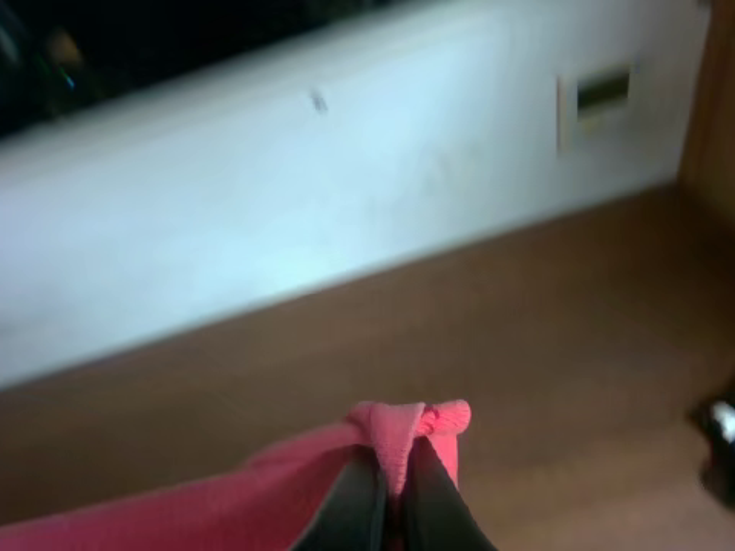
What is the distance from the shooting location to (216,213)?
778 mm

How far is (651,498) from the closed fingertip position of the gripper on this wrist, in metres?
0.59

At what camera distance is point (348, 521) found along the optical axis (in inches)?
2.39

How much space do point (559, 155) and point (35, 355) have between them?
99.2 cm

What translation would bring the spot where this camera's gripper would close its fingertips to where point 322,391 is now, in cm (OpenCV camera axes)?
(-7.2, 14.2, 66.9)

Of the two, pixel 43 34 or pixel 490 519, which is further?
pixel 43 34

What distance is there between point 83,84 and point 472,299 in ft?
2.09

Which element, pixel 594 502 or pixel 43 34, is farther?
pixel 43 34

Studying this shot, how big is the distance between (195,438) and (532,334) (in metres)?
0.53

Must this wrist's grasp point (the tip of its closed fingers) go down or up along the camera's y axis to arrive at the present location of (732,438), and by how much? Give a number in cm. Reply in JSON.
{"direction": "down", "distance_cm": 14.6}

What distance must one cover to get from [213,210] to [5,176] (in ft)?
0.88

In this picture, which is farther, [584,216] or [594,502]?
[584,216]

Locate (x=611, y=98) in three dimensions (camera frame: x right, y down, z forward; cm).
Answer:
(37.3, -27.0, 73.5)

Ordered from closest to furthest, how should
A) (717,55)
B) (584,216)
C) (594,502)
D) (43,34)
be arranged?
(594,502), (43,34), (717,55), (584,216)

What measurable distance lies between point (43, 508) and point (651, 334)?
920mm

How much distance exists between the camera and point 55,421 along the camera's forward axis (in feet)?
2.86

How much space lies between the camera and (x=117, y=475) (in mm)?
760

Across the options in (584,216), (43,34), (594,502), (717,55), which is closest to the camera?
(594,502)

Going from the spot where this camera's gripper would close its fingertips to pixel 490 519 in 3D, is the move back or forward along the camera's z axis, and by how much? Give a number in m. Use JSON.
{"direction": "forward", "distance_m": 0.478}

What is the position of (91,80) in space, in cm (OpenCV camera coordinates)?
(-36.6, -26.0, 67.2)

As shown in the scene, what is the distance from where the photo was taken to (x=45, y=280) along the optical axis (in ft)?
2.68

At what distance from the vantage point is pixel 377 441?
8.5 centimetres

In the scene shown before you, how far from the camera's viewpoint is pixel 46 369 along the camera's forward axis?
96.1 cm

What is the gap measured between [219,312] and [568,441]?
0.63m

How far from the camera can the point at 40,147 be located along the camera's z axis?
0.69 m

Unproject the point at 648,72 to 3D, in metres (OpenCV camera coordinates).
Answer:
(0.422, -0.305, 0.719)

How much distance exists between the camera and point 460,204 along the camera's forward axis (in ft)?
2.75
